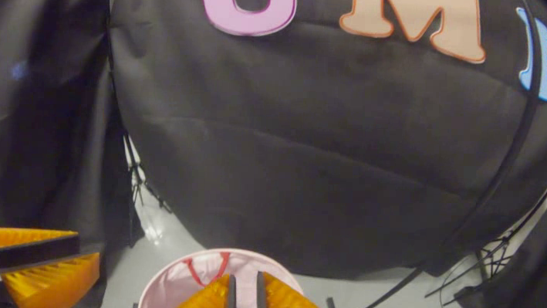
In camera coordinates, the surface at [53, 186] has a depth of 20.9in.
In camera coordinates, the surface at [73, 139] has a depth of 22.0in.
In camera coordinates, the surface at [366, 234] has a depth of 26.9in.
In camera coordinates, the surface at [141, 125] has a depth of 27.9in.
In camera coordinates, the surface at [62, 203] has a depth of 22.4in.
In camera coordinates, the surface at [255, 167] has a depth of 26.5in.
